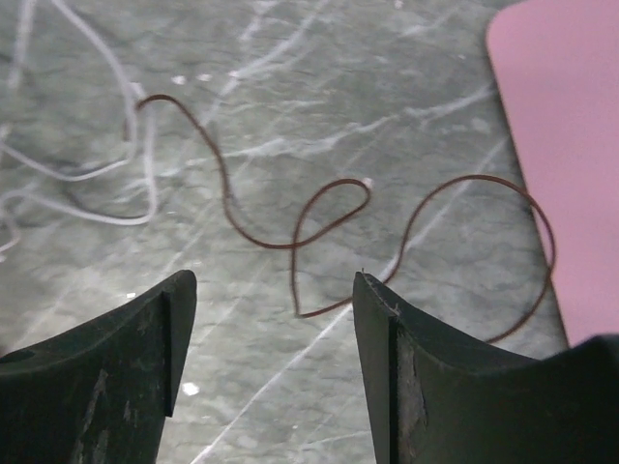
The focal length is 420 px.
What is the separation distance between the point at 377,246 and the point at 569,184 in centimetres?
8.8

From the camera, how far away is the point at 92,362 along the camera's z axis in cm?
7.1

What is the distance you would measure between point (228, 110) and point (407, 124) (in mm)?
78

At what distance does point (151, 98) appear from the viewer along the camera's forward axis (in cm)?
17.9

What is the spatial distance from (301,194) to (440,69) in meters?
0.08

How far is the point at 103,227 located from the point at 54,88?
0.06 m

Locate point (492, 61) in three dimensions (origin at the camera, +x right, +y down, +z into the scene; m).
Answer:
(0.077, -0.072, 0.179)

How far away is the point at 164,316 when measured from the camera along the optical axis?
11.2 centimetres

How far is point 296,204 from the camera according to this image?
18.9 cm

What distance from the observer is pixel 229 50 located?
176 millimetres

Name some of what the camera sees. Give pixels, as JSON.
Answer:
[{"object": "thin dark brown cable", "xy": [308, 232]}]

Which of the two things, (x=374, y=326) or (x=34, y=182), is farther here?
(x=34, y=182)

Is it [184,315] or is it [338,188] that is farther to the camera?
[338,188]

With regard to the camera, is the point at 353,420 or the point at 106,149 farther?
the point at 353,420

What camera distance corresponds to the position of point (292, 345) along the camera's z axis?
201 mm

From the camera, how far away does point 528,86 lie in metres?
0.18

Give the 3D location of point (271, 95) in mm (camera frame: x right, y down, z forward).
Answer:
(-17, -59, 180)

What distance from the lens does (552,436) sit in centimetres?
4.2
